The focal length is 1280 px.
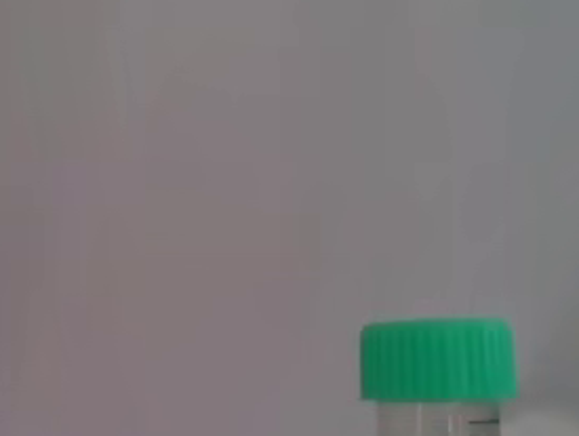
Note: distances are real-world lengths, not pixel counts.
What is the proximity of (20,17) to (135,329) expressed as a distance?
148mm

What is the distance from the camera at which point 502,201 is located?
0.698 meters

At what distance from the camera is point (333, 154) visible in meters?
0.562

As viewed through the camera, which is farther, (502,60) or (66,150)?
(502,60)

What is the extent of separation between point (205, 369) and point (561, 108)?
273 mm

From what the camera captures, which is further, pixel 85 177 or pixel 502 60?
pixel 502 60

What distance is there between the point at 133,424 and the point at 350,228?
0.467ft

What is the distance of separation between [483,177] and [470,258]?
0.152ft

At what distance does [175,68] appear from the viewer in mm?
465

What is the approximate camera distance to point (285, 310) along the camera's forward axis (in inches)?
22.68

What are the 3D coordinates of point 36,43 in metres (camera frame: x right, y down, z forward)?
(-0.081, -0.056, 0.408)

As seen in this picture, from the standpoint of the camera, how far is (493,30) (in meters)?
0.628

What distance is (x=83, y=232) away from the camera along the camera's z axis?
0.457 metres

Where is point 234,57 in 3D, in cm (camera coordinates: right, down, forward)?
(-2.1, -6.0, 48.8)

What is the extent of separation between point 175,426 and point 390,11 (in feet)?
0.651

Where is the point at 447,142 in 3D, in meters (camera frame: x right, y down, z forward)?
(0.075, -0.036, 0.631)

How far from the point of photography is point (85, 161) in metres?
0.445

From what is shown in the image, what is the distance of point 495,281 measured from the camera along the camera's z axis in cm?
72.5

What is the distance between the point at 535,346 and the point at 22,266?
434 mm

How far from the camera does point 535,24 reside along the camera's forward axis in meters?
0.656
